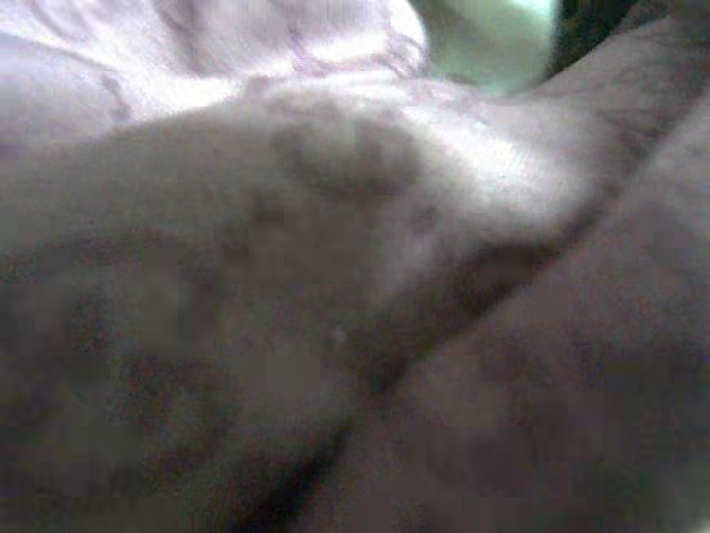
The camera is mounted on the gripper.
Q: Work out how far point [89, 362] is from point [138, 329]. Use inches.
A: 0.3
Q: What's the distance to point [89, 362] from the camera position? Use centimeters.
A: 6.8
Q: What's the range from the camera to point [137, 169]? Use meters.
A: 0.088
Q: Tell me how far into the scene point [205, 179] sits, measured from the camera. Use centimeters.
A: 8.8
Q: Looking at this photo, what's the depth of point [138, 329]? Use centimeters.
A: 7.2
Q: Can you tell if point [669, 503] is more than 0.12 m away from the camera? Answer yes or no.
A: no
